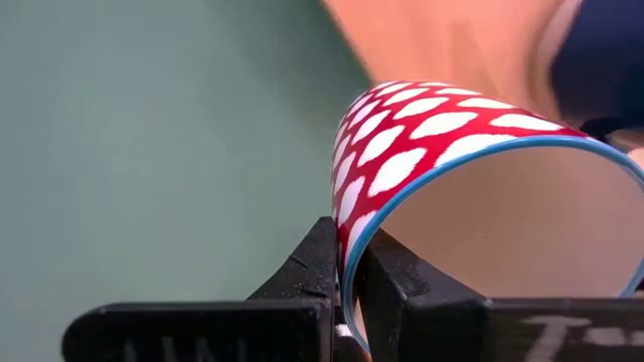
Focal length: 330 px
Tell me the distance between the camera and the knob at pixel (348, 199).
There isn't a knob in this view.

Out of pixel (357, 164) and pixel (113, 196), which one is the farther away?
Pixel (113, 196).

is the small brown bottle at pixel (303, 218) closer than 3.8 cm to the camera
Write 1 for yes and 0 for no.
I'd need a view that shows the small brown bottle, and this one doesn't.

Give a pixel on the red-and-white patterned mug, and its distance along the optical axis in cm.
(423, 141), 8.6 cm

